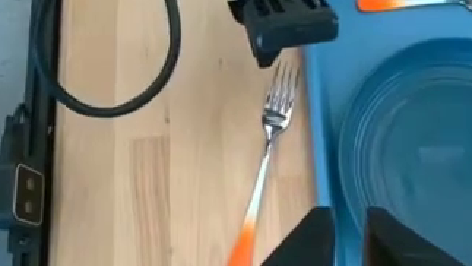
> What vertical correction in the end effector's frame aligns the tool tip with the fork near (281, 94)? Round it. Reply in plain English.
For the arm to point straight at the fork near (281, 94), its up/down shift in the gripper's own frame is 5 cm down.
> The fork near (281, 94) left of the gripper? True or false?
True
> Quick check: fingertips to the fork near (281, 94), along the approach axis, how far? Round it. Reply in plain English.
The approach depth from the fingertips to the fork near (281, 94) is about 34 cm.
